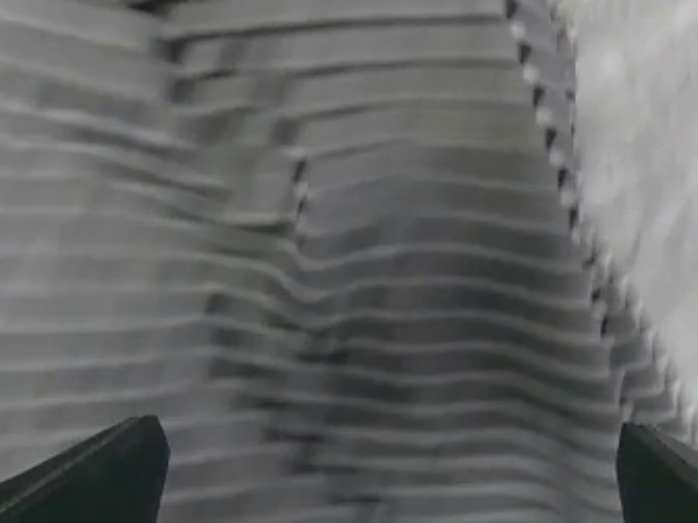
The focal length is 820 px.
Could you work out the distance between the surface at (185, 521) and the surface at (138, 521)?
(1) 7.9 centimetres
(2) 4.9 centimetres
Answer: 1
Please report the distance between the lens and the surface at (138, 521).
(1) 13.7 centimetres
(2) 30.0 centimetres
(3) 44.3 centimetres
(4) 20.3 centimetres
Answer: 1
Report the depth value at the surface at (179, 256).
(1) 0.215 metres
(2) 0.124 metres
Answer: 1
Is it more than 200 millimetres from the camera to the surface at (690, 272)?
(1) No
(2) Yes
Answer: 2
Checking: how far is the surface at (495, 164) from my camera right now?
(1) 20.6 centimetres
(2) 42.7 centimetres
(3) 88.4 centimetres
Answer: 1
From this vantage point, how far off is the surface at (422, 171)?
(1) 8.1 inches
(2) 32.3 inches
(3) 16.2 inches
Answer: 1
